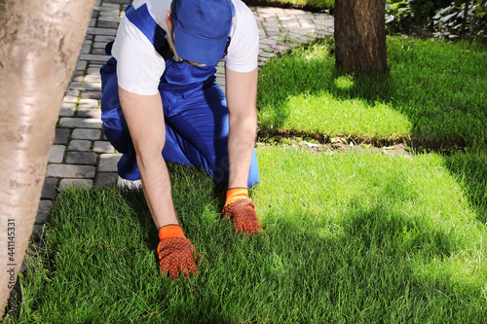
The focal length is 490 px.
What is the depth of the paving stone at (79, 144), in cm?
417.2
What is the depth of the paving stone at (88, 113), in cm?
469.5
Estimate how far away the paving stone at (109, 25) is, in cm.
698.0
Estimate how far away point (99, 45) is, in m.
6.29
